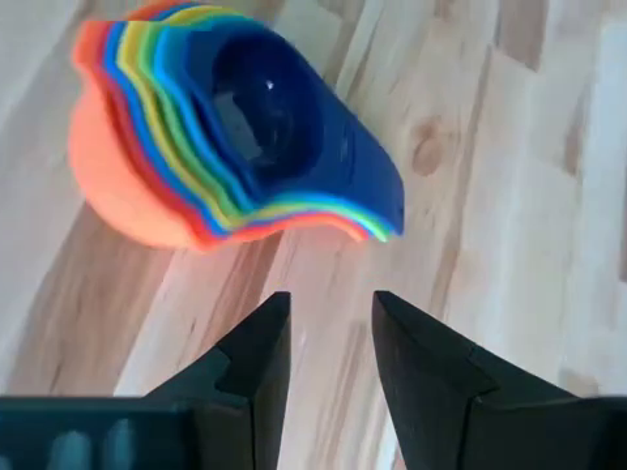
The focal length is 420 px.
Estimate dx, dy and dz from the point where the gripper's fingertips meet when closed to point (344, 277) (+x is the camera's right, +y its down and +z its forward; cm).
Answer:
(0.9, 0.2, 10.6)

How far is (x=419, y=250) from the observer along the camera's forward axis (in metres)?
0.235

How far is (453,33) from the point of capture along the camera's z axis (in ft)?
0.926

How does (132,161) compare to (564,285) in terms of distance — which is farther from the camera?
(564,285)

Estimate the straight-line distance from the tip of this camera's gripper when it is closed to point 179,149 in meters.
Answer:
0.070

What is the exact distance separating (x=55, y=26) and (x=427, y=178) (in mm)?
206

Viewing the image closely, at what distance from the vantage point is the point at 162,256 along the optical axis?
0.615 feet

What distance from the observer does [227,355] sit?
69mm

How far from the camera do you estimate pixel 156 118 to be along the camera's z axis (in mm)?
128

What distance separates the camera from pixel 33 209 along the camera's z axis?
173 mm

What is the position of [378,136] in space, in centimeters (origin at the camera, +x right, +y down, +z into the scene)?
(3.6, -5.6, 24.2)

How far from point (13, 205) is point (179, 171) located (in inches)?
3.64

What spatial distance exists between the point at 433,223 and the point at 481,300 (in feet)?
0.169

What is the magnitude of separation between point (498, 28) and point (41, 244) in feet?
1.021

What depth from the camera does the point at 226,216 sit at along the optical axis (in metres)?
0.140

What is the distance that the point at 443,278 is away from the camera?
0.775 ft

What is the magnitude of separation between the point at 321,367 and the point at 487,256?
0.395 ft

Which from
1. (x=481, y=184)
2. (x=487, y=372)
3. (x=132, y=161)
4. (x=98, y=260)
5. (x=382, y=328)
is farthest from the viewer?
(x=481, y=184)

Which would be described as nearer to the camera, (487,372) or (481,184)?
(487,372)

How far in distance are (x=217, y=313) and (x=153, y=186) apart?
3.11 inches

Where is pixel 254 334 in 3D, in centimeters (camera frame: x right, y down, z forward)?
(-1.1, 1.8, 7.8)

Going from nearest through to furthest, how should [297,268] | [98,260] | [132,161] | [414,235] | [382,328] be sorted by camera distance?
[382,328], [132,161], [98,260], [297,268], [414,235]

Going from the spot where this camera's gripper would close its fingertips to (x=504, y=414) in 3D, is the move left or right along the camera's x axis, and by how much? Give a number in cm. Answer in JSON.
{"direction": "right", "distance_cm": 1.7}

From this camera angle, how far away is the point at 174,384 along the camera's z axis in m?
0.060

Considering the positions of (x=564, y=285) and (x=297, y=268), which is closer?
(x=297, y=268)

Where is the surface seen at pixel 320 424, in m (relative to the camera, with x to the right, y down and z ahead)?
(0.003, 0.088, 0.195)

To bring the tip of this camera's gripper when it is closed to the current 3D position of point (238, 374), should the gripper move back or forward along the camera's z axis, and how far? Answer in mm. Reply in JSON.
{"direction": "back", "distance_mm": 47}
